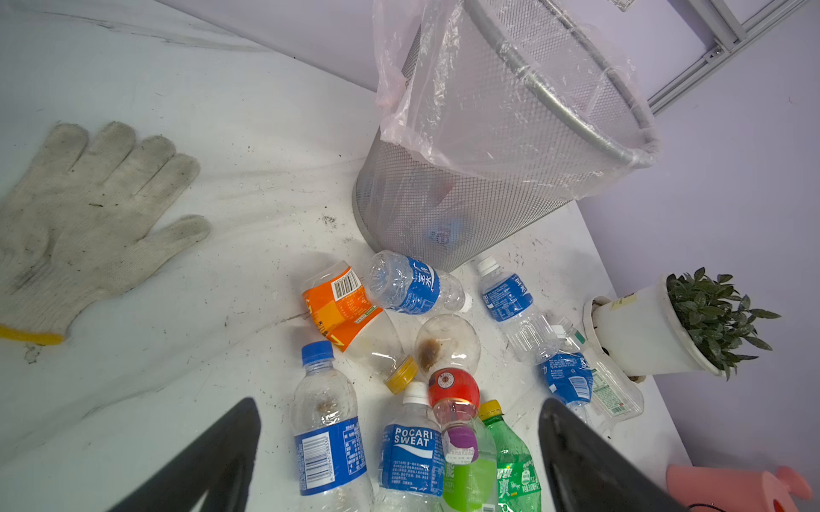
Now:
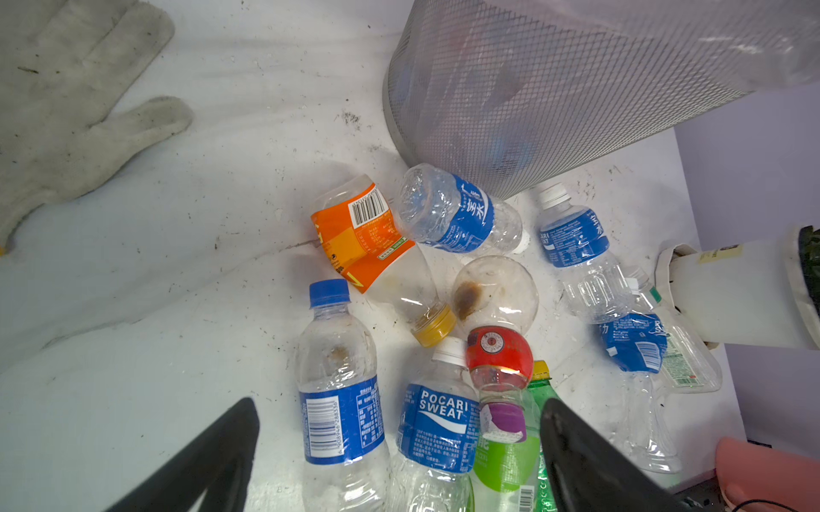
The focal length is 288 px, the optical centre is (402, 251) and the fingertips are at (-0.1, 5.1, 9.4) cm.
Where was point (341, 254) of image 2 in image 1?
[326, 321]
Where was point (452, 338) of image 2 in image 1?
[416, 382]
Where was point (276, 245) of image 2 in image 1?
[273, 320]
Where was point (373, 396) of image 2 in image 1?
[356, 432]
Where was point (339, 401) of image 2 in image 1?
[329, 436]
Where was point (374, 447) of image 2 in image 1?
[359, 475]
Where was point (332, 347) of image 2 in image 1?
[320, 397]
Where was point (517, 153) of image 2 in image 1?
[454, 236]
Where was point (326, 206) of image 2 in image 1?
[314, 285]
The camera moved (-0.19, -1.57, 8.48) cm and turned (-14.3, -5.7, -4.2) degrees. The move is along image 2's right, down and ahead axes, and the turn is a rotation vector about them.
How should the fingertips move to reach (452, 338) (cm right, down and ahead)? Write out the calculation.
In image 1: (416, 382)
Lens distortion: small, but non-square pixels can throw off triangulation
Depth by eye ≈ 24.8 cm
Right of the camera ≈ 4.3 cm
Down from the camera ≈ 7.0 cm
From the fingertips = (right, down, depth) − fingertips = (4.3, 7.0, 24.8) − (-0.1, 5.1, 9.4) = (4.4, 1.9, 15.4) cm
Would closing now pinch that exact spot? no
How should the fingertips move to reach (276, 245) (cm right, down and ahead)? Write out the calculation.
In image 1: (273, 320)
Lens distortion: small
Without the rotation = (273, 320) rotated by (14.3, 5.7, 4.2) degrees = (307, 238)
Shift in x = 307 − 276 = 31 px
Pixels from centre = 307 − 402 = -95 px
Depth = (focal length × move right − pixels from centre × move ahead) / shift = (288 × (-0.19) − (-95) × 8.48) / 31 = (-54.72 − (-805.6)) / 31 = 750.88 / 31 = 24.2 cm
Right of the camera = (x − centre x) × depth / focal length = (276 − 402) × 24.2 / 288 = -10.6 cm
Down from the camera = (y − centre y) × depth / focal length = (245 − 251) × 24.2 / 288 = -0.5 cm
From the fingertips = (right, down, depth) − fingertips = (-10.6, -0.5, 24.2) − (-0.1, 5.1, 9.4) = (-10.5, -5.6, 14.8) cm
Would closing now pinch that exact spot? no
